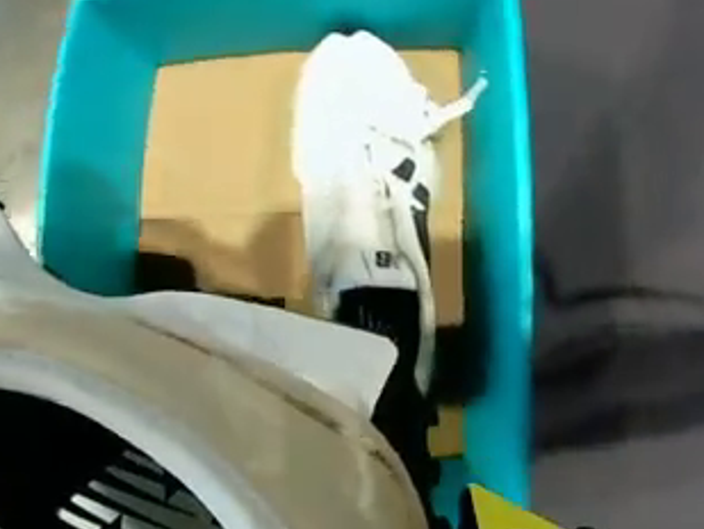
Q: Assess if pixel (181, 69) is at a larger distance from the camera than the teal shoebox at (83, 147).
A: Yes
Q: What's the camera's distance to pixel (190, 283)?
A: 39.3 cm
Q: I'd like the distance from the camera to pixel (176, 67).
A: 39.7 cm
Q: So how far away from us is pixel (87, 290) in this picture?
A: 31.4 cm
